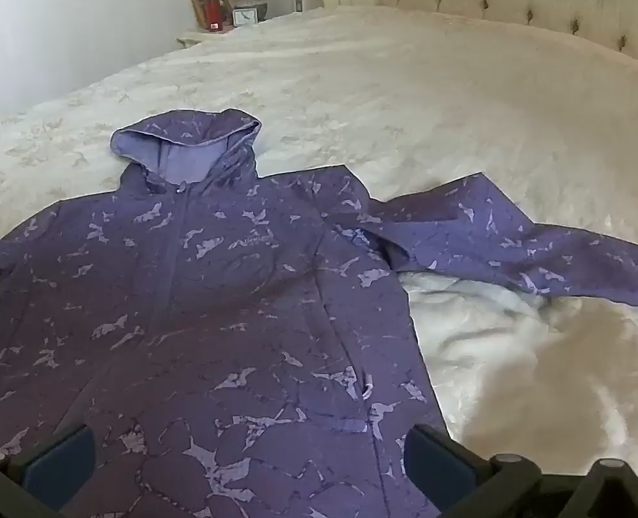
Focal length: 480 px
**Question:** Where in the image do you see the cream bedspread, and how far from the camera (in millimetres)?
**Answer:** x=534, y=156, 672 millimetres

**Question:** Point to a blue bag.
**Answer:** Not in view

